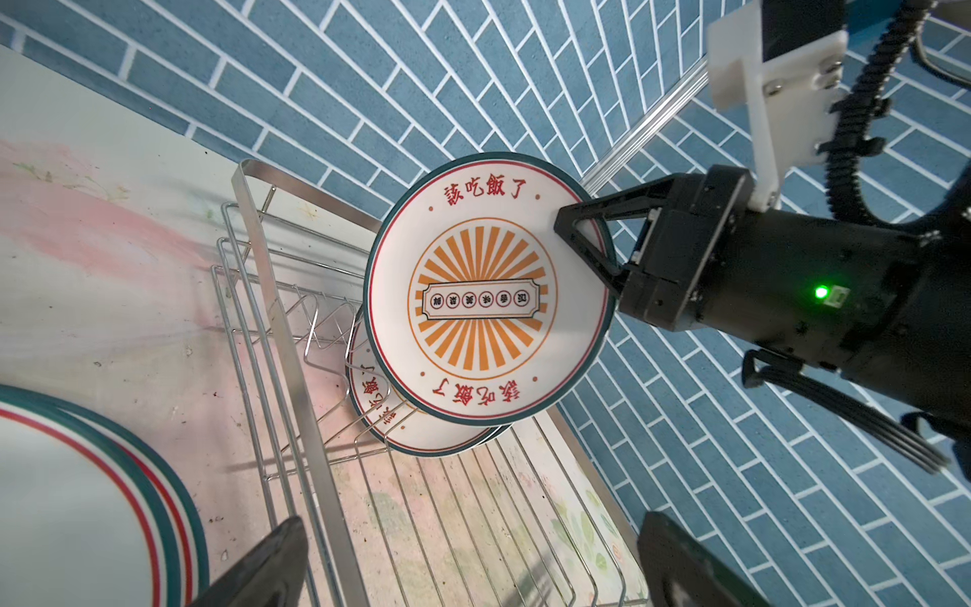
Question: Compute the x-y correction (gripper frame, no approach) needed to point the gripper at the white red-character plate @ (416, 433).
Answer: left by 4.6 cm; down by 11.9 cm

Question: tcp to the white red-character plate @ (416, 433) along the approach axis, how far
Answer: 16.7 cm

